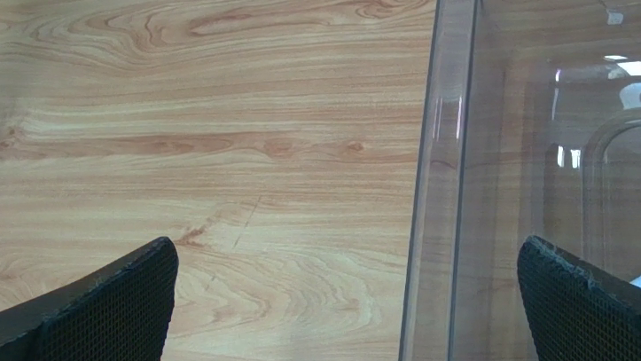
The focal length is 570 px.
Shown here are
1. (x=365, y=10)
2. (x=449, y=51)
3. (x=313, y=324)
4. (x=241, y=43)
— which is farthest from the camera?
(x=241, y=43)

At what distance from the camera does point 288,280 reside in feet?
1.011

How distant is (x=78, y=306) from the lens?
101mm

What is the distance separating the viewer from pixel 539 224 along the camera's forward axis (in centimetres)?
27.1

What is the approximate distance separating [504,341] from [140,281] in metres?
0.185

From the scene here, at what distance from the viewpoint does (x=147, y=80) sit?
0.410 m

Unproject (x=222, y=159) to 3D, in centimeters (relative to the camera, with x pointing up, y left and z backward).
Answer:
(1.3, 6.0, -35.7)

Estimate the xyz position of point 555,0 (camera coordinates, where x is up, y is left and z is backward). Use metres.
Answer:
(0.103, -0.134, -0.318)

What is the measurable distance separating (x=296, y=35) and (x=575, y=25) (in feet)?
0.563

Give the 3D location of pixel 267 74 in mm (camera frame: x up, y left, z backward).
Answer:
(69, 34, -373)

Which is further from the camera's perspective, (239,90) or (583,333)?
(239,90)

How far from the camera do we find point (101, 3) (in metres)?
0.464

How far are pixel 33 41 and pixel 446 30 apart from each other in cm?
38.0

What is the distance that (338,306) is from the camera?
29.2 cm

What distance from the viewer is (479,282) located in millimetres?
271

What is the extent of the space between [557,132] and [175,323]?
0.756 ft

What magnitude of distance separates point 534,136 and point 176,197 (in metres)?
0.213

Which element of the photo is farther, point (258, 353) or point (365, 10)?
point (365, 10)

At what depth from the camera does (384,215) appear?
0.993 ft

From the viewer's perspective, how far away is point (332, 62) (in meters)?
0.358

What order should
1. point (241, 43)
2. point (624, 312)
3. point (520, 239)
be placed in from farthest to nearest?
point (241, 43) → point (520, 239) → point (624, 312)

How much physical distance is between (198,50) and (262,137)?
0.097 meters

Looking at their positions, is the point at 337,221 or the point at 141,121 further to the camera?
the point at 141,121
